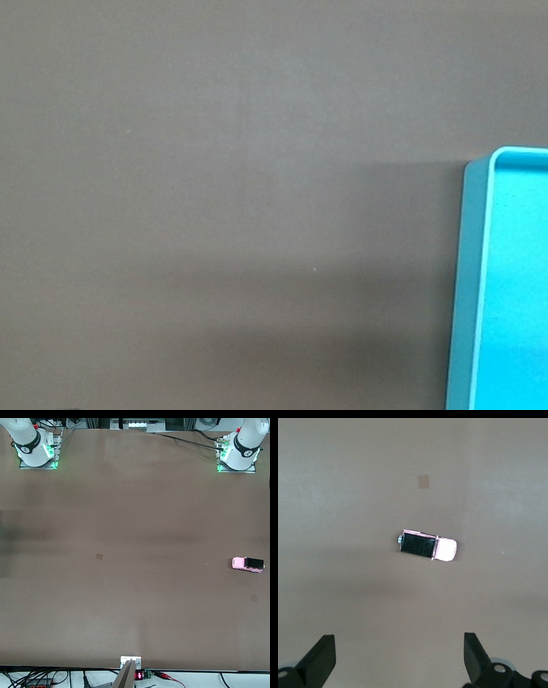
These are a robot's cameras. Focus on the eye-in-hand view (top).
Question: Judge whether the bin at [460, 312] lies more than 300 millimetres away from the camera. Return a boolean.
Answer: True

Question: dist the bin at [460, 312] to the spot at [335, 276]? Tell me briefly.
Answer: approx 129 millimetres

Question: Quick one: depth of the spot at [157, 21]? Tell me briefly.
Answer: 564 millimetres, roughly.

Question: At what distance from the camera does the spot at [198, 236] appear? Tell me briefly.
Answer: Roughly 574 millimetres.

